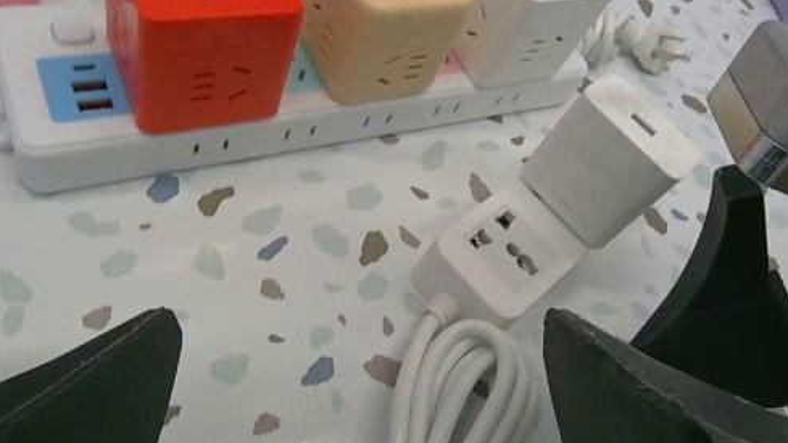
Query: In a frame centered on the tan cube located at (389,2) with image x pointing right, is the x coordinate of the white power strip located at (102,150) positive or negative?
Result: Negative.
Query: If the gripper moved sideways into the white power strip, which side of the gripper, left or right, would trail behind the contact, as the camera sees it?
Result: Right.
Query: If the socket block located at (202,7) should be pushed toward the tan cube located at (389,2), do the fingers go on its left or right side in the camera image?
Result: Left.
